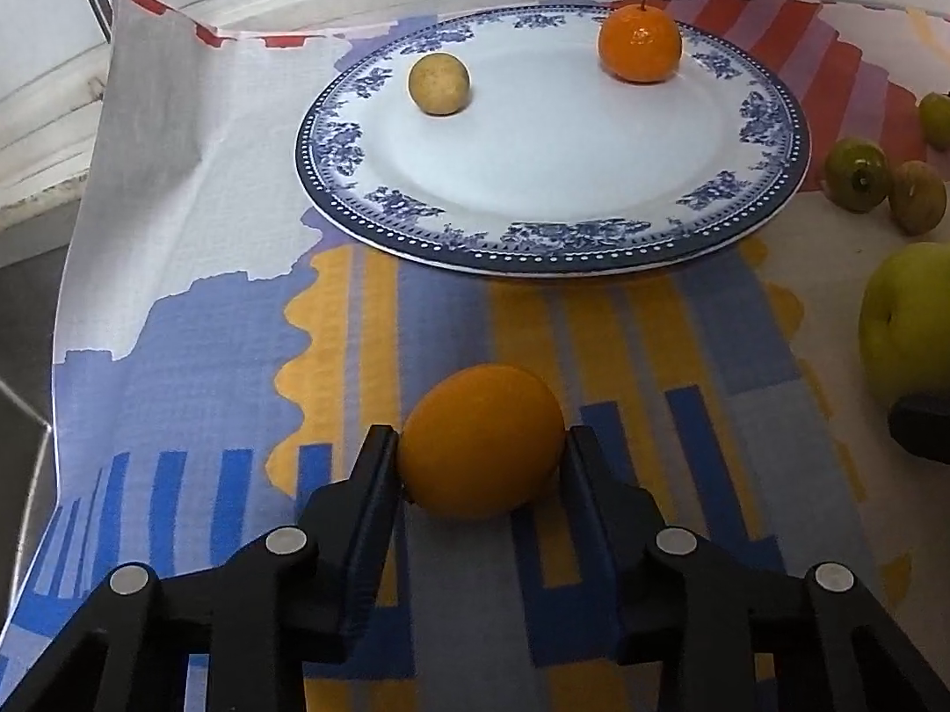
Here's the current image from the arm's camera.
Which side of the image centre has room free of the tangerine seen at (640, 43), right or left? Left
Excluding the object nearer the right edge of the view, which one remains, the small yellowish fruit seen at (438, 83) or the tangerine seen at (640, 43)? The small yellowish fruit
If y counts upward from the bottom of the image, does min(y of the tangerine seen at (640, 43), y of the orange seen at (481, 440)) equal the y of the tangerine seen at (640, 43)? No
